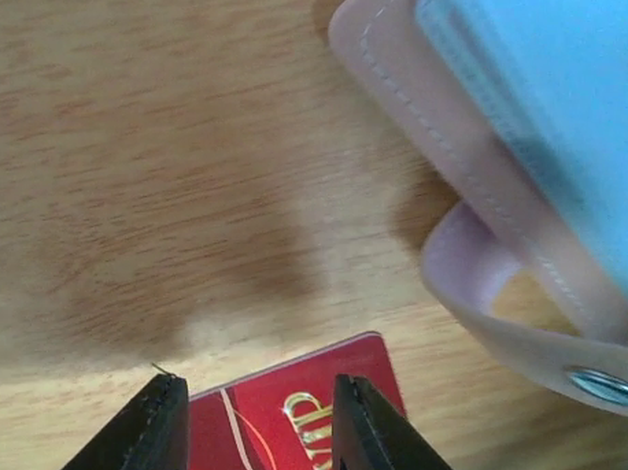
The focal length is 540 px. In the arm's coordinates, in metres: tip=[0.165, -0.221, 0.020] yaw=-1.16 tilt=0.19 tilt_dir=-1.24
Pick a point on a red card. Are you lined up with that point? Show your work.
Red card: pixel (259, 430)
Spot straight below the gripper: (248, 352)
Offset right in the image ≈ 0.002 m
Offset up in the image ≈ -0.022 m
Image right, in the arm's axes = (cos(yaw), sin(yaw)) = (cos(-1.16), sin(-1.16)) = (0.399, -0.917)
Image up, in the arm's axes = (-sin(yaw), cos(yaw)) = (0.917, 0.399)
Move = offset right × image right + offset up × image up = 0.002 × (0.399, -0.917) + (-0.022) × (0.917, 0.399) = (-0.019, -0.011) m
New position = tip + move = (0.165, -0.221) + (-0.019, -0.011) = (0.146, -0.232) m
Length of the move = √((-0.019)² + (-0.011)²) = 0.022 m
Lined up (within 0.02 m)? 0.022 ≥ 0.02, so no
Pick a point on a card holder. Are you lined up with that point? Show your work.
Card holder: pixel (525, 34)
Spot straight below the gripper: (248, 352)
Offset right in the image ≈ 0.039 m
Offset up in the image ≈ 0.063 m
Image right, in the arm's axes = (cos(yaw), sin(yaw)) = (cos(-1.16), sin(-1.16)) = (0.399, -0.917)
Image up, in the arm's axes = (-sin(yaw), cos(yaw)) = (0.917, 0.399)
Move = offset right × image right + offset up × image up = 0.039 × (0.399, -0.917) + 0.063 × (0.917, 0.399) = (0.073, -0.011) m
New position = tip + move = (0.165, -0.221) + (0.073, -0.011) = (0.238, -0.232) m
Length of the move = √(0.073² + (-0.011)²) = 0.074 m
Lined up (within 0.02 m)? 0.074 ≥ 0.02, so no
